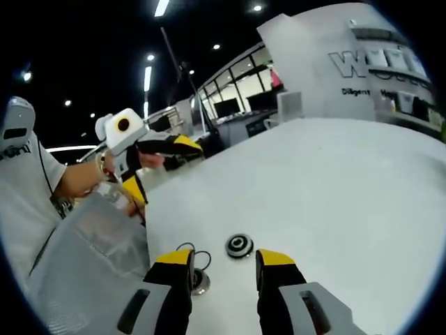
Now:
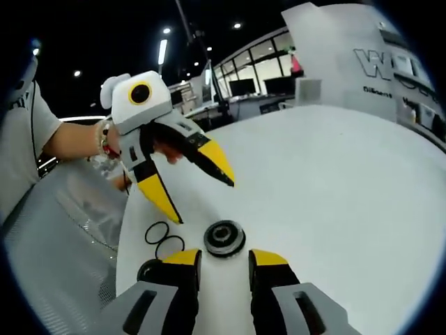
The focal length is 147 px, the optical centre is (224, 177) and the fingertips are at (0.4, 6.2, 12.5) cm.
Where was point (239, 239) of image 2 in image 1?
[250, 244]
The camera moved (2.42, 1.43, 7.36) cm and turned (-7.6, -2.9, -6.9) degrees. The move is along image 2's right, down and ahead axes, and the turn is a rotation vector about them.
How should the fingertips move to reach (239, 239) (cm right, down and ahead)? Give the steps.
Match in image 1: (250, 244)
Lens distortion: too large to triangulate
Depth ≈ 13.3 cm
Right of the camera ≈ 1.4 cm
Down from the camera ≈ 6.0 cm
Offset = (right, down, depth) - fingertips = (1.4, 6.0, 13.3) - (0.4, 6.2, 12.5) = (1.0, -0.2, 0.8) cm
If I closed now, would that point be between the fingertips? maybe
